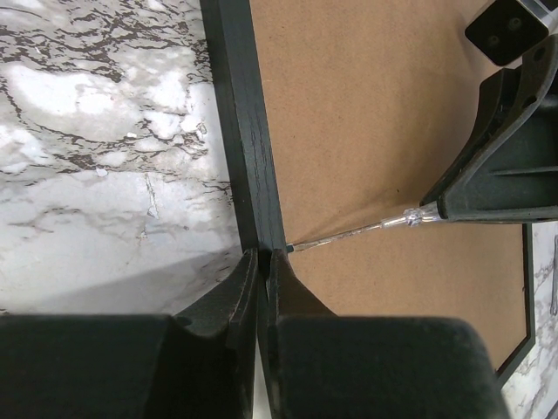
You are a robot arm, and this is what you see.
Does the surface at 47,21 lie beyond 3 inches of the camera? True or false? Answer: true
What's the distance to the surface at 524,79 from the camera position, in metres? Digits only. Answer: 0.193
